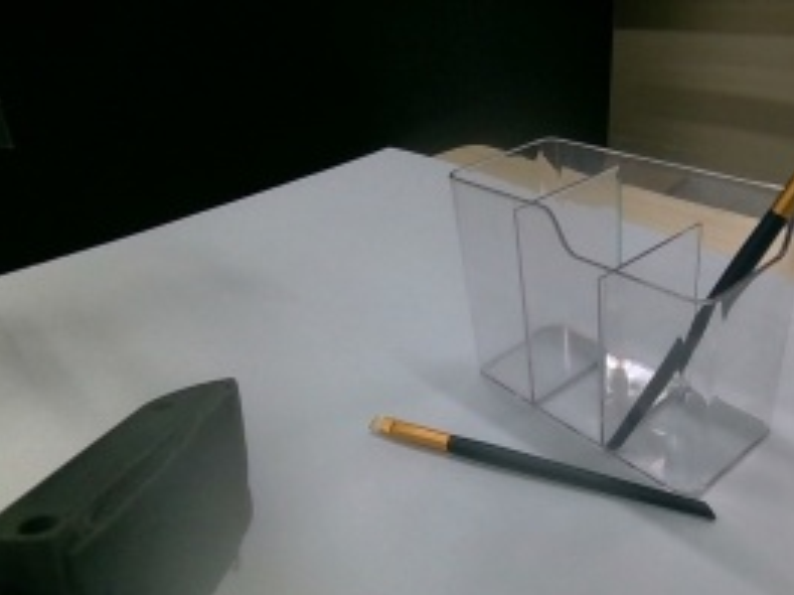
Q: 5.8 cm wide hole, the organiser pass or not
Answer in JSON.
A: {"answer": false}
